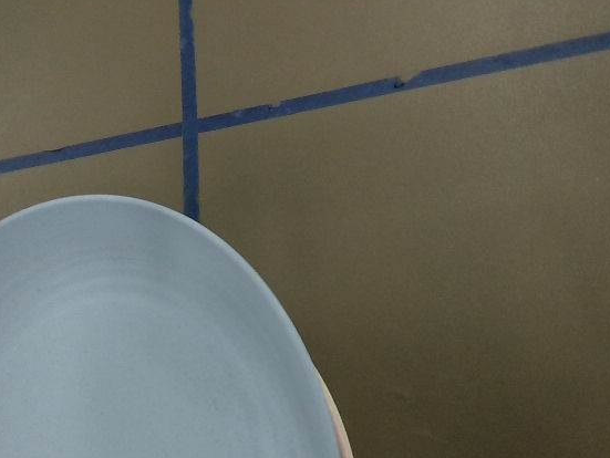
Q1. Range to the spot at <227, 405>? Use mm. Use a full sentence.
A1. The distance from the camera to the spot at <227, 405> is 192 mm.

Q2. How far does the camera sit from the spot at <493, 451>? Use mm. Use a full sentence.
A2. Seen from the camera, the spot at <493, 451> lies at a depth of 231 mm.

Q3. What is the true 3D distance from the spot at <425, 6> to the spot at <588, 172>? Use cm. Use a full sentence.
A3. The spot at <425, 6> and the spot at <588, 172> sit about 13.2 cm from each other.

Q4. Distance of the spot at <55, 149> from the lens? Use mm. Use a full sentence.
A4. The spot at <55, 149> has a depth from the camera of 337 mm.

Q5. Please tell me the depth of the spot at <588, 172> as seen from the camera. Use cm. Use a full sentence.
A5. The spot at <588, 172> has a depth from the camera of 25.5 cm.

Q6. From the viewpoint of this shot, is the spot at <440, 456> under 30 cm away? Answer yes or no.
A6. yes

